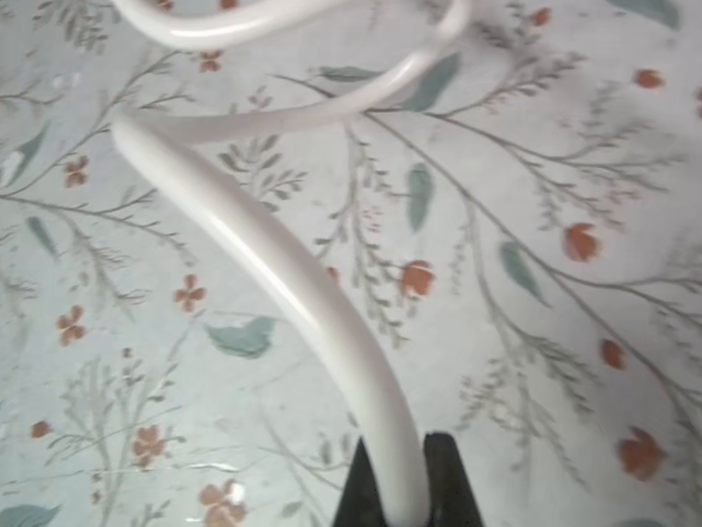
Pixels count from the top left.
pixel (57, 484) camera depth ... 0.204 m
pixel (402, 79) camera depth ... 0.168 m
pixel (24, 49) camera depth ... 0.255 m
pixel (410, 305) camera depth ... 0.163 m
